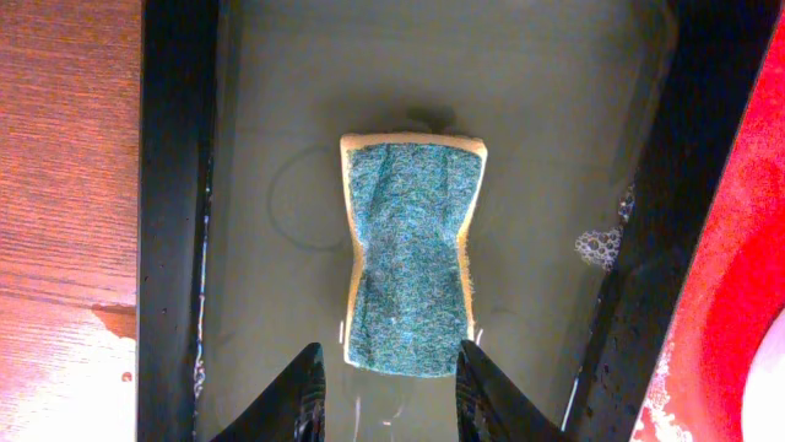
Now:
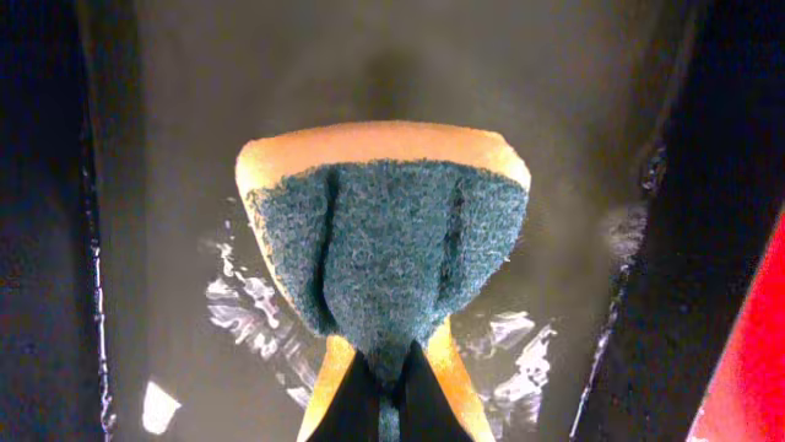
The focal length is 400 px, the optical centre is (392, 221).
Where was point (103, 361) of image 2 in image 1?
[200, 330]
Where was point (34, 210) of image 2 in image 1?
[178, 212]
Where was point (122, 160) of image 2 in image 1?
[232, 179]
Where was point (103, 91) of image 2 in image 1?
[226, 130]
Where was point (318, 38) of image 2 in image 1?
[381, 99]
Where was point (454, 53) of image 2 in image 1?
[478, 112]
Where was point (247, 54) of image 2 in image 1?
[330, 108]
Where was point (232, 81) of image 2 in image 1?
[318, 126]
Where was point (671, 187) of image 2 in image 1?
[638, 215]
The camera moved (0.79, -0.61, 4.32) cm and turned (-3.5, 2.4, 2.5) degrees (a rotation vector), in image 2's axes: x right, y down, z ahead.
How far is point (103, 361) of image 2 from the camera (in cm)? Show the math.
In image 1: (200, 330)
Lens distortion: small
Corrected for the turn = (200, 330) rotated by (3.5, -2.4, -2.5) degrees = (187, 315)
Disparity in x = 187 - 103 = 84 px
Pixels from centre = 187 - 392 = -205 px
Depth = (focal length × move right - pixels from centre × move ahead) / disparity = (400 × 0.79 - (-205) × 4.32) / 84 = (316 - (-885.6)) / 84 = 1201.6 / 84 = 14.3 cm
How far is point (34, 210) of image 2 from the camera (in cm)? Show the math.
In image 1: (178, 212)
Lens distortion: small
Corrected for the turn = (178, 212) rotated by (3.5, -2.4, -2.5) degrees = (155, 197)
Disparity in x = 155 - 34 = 121 px
Pixels from centre = 155 - 392 = -237 px
Depth = (focal length × move right - pixels from centre × move ahead) / disparity = (400 × 0.79 - (-237) × 4.32) / 121 = (316 - (-1023.84)) / 121 = 1339.84 / 121 = 11.1 cm
